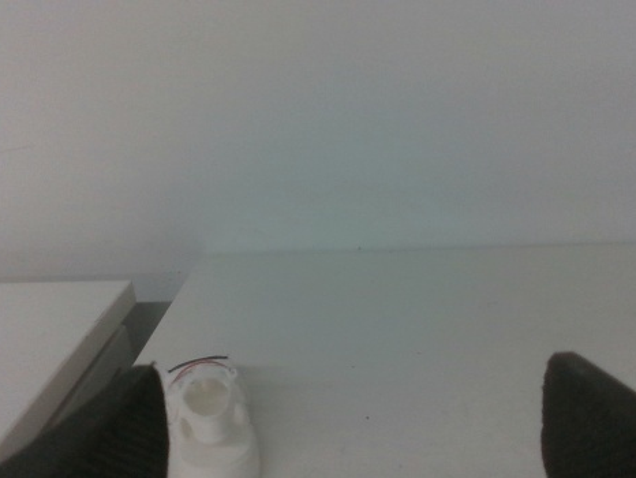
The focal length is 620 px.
in gripper-cam coordinates, is the small white plastic-looking shoe an up move or a down move? Down.
The small white plastic-looking shoe: still ahead of the fingertips after they advance 7.6 centimetres in the direction they face? Write 1 for yes and 0 for no. 1
Could you tell me how far to the left or right the small white plastic-looking shoe is from the fingers? Give it in centimetres. 7.1 centimetres left.
